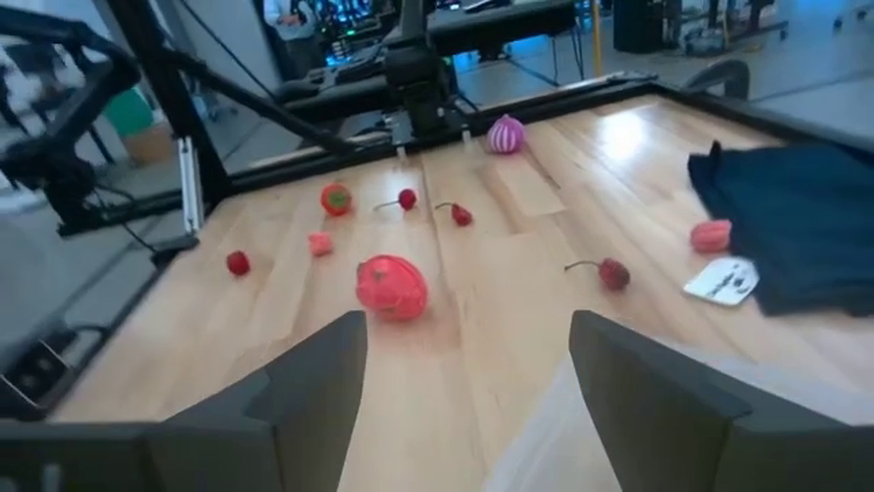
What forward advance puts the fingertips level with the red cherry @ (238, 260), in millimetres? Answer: It's 349 mm.
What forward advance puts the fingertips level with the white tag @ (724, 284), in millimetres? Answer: It's 182 mm.
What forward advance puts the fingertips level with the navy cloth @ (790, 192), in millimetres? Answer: It's 266 mm.
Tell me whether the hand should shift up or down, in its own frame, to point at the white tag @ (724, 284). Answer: Shift down.
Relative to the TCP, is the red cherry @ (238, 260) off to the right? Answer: no
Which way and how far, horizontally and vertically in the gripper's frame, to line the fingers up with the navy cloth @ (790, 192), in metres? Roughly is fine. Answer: It's 0.29 m right and 0.03 m down.
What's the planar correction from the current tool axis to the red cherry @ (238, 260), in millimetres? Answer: It's 223 mm left and 125 mm down.
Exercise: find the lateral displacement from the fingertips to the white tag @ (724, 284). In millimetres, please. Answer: About 192 mm right.
